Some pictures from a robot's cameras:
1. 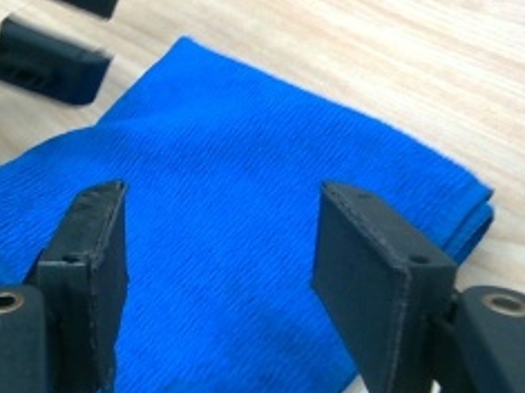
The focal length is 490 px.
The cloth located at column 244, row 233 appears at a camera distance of 16.9 cm.
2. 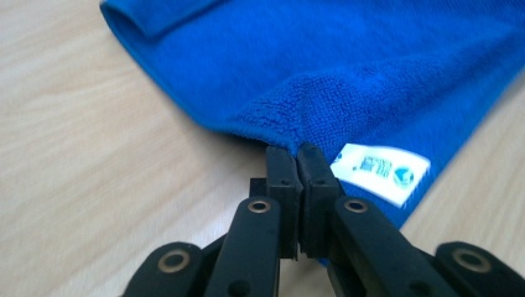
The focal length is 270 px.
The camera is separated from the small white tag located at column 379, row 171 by 11.1 cm.
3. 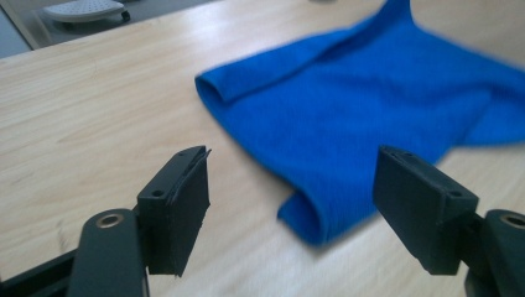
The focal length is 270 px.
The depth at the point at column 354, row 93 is 25.3 cm.
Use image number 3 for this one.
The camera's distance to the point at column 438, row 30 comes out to 34.4 cm.
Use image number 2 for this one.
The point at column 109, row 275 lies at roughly 11.1 cm from the camera.
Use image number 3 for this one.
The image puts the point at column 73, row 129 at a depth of 23.1 cm.
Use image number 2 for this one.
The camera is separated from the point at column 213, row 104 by 14.3 cm.
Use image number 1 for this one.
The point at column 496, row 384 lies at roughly 6.0 cm from the camera.
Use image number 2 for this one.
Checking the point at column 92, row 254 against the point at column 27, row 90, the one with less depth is the point at column 92, row 254.
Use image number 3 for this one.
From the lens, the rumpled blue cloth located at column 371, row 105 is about 24.2 cm away.
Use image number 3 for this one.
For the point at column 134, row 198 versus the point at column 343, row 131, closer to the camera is the point at column 134, row 198.
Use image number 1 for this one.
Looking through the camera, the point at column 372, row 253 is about 8.1 cm away.
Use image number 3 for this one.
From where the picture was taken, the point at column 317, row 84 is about 26.1 cm away.
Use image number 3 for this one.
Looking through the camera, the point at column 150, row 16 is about 168.7 cm away.
